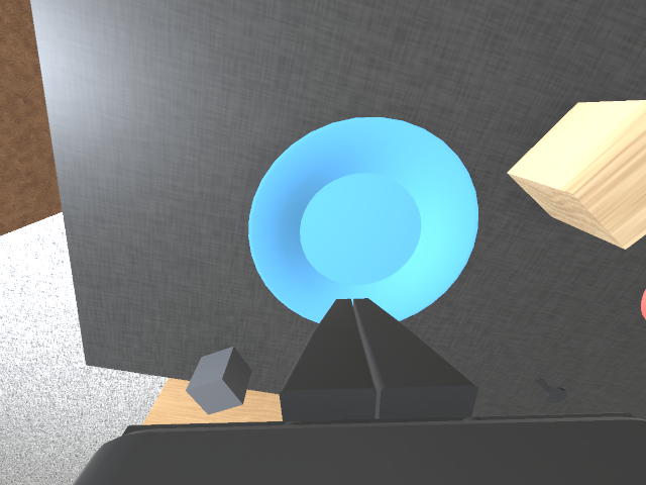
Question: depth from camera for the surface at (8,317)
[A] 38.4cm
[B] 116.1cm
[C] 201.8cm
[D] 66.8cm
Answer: [B]

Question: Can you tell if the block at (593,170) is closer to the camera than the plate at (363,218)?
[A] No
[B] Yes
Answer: [B]

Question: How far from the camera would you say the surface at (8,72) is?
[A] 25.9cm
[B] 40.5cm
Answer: [B]

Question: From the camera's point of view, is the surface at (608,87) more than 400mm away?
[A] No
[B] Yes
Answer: [A]

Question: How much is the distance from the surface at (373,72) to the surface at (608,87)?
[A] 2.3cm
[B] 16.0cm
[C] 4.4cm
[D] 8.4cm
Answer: [B]

